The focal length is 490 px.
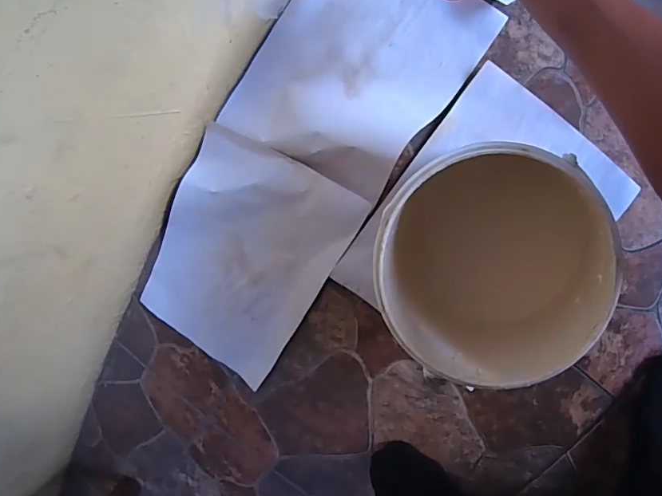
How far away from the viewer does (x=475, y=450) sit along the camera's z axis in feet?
1.850

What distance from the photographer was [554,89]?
450 millimetres

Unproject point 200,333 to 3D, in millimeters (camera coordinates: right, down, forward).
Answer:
(-175, 114, 638)

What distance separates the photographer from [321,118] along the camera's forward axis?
0.508 meters

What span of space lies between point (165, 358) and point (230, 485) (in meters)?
0.236

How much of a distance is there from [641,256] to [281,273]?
1.368ft

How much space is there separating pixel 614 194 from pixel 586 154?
2.03 inches

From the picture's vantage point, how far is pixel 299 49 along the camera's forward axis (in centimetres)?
51.9

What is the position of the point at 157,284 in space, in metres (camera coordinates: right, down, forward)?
(-0.237, 0.049, 0.640)

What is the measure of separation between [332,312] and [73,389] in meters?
0.444

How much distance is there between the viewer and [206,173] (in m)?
0.563

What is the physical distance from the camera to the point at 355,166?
1.637ft

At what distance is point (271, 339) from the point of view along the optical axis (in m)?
0.606

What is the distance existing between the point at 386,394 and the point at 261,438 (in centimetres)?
20.7

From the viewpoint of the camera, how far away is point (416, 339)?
1.235 ft

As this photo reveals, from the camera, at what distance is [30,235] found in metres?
0.377

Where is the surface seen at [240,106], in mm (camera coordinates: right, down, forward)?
(-103, -163, 540)

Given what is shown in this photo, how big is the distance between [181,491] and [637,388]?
727 mm
